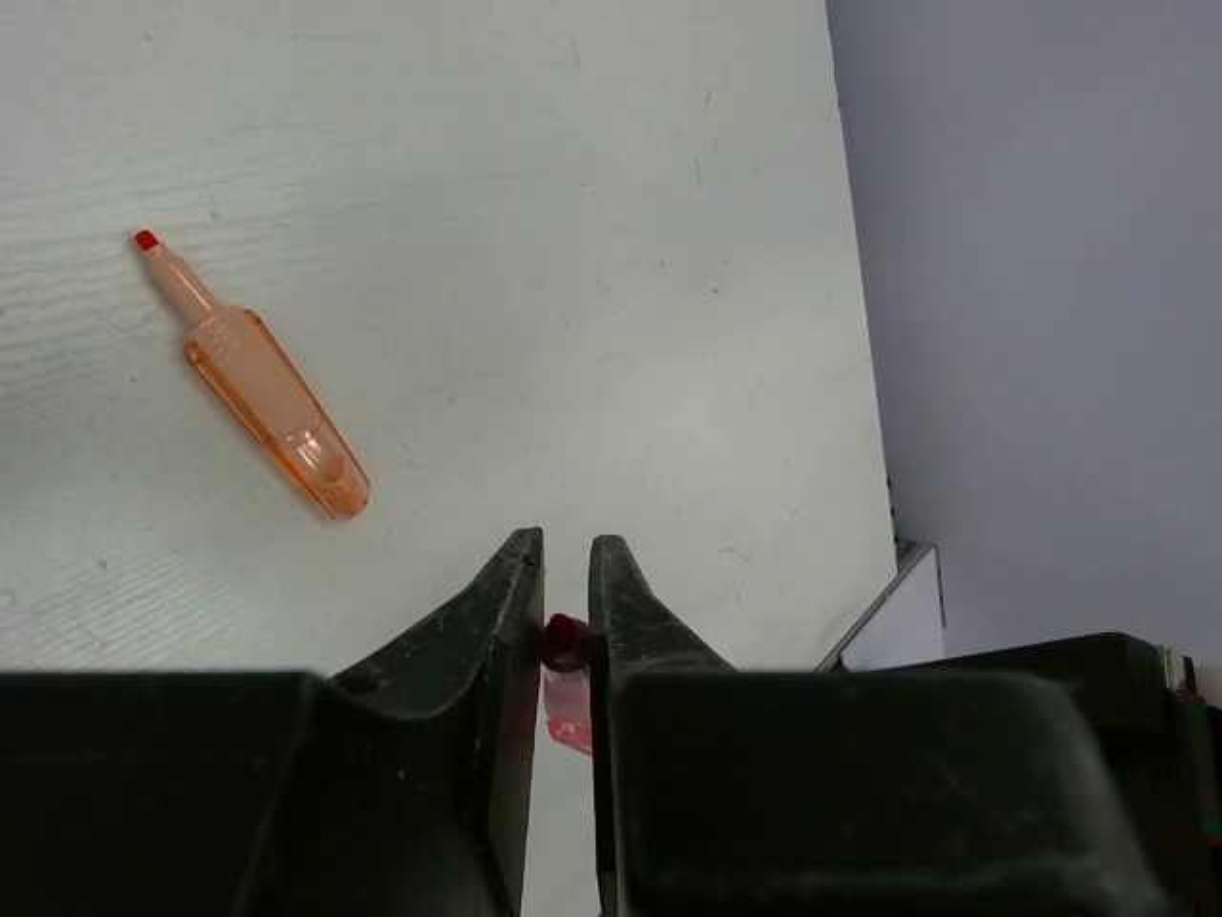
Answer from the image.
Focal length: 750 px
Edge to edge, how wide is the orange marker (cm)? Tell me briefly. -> About 2.7 centimeters, judging by the image.
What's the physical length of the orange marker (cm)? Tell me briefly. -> Looks like 11.7 centimeters.
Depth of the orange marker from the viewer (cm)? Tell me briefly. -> Estimated at 25.4 centimeters.
